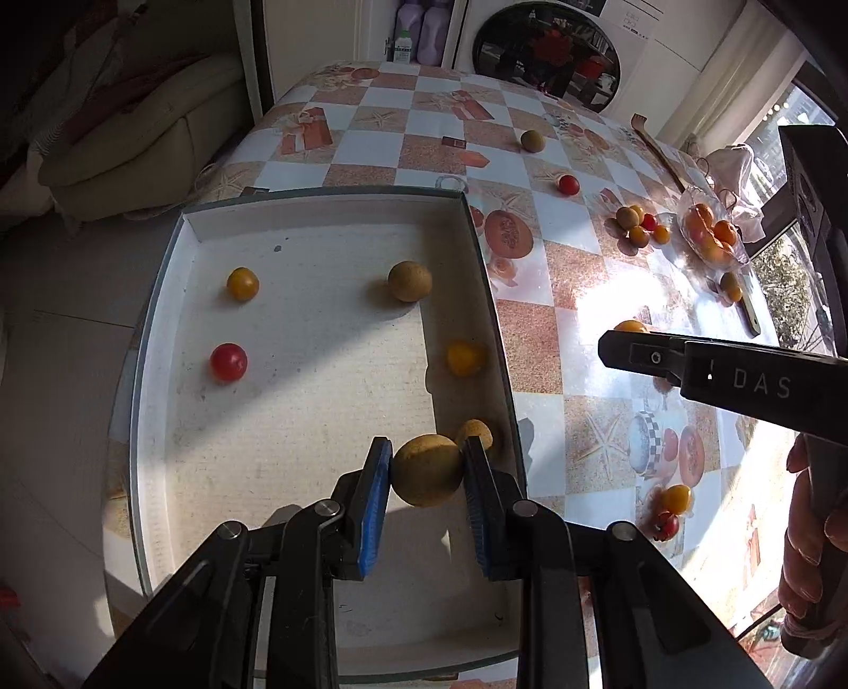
Prompt: With col = 1 - int(2 * x / width), which index would the red tomato at pixel 228,362 get, column 0 or column 1? Format: JSON
Response: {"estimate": "column 1"}

Prompt: Should the photographer's focus distance for the brown round fruit at pixel 411,281 be set nearer or farther compared with that for the yellow fruit at pixel 425,469? Format: JSON
Response: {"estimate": "farther"}

Prompt: If an object sitting exactly at the photo's centre swapped places with the red tomato at pixel 228,362, which way would the red tomato at pixel 228,362 move, left or right? Format: JSON
Response: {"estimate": "right"}

